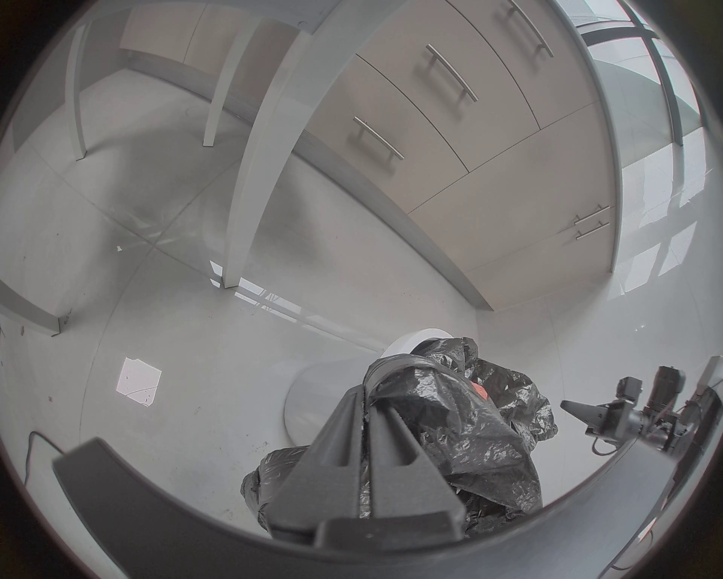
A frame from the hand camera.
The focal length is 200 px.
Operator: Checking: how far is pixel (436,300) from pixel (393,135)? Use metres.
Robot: 0.604 m
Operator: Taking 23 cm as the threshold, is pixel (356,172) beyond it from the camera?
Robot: Yes
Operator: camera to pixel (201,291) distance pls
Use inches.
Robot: Pixel (201,291) sits about 10.5 in away.
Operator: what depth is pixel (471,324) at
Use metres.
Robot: Its depth is about 0.953 m.
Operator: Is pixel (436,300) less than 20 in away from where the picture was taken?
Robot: No
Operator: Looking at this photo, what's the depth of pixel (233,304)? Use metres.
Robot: Maybe 0.298 m.
